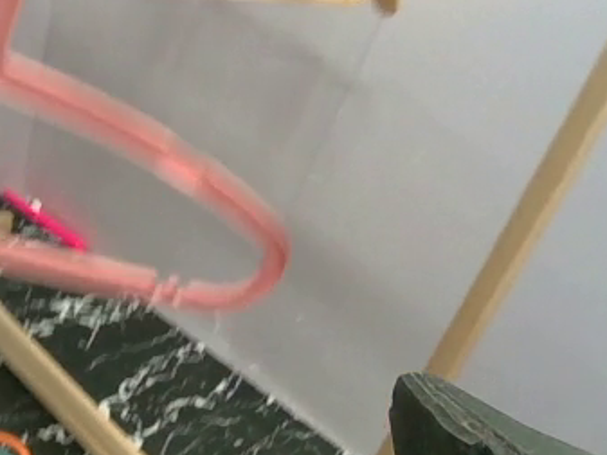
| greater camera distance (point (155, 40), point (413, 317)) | point (155, 40) |
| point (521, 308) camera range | 64.1 cm |
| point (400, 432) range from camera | 14.4 cm |
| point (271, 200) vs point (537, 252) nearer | point (537, 252) |
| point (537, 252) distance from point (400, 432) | 51.9 cm |
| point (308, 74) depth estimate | 71.9 cm |
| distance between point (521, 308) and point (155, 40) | 48.5 cm |
